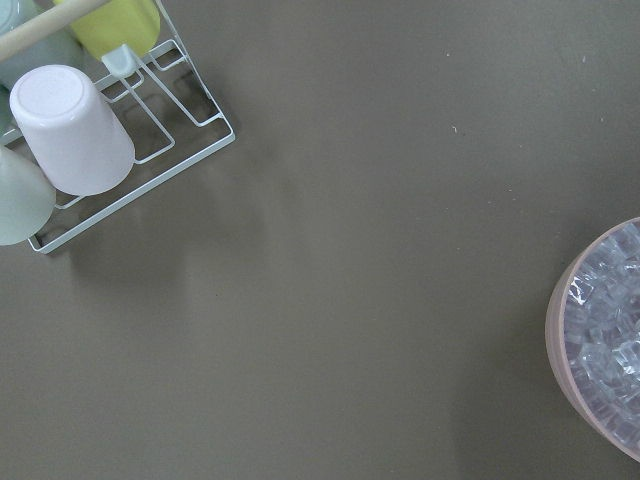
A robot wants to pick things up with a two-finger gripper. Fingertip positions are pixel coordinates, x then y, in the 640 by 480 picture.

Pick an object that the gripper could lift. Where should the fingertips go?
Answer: [[95, 89], [170, 59]]

